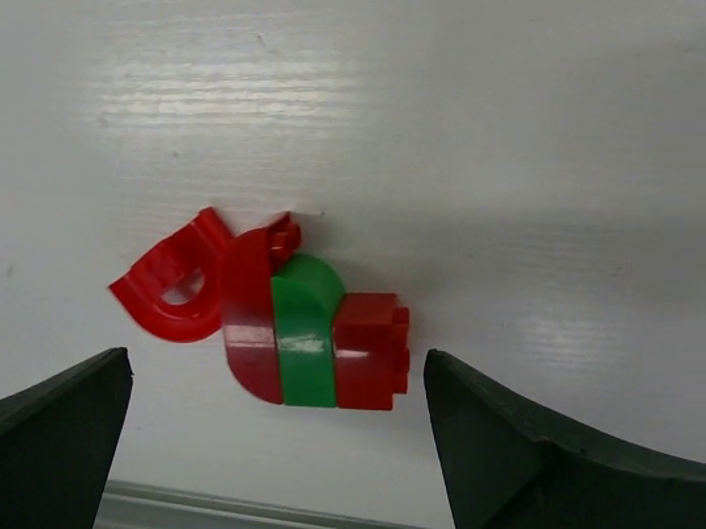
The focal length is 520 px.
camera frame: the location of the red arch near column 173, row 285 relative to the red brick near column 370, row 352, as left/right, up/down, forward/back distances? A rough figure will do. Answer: left 3 inches, up 1 inch and forward 1 inch
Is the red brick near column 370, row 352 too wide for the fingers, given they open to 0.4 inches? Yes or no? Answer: yes
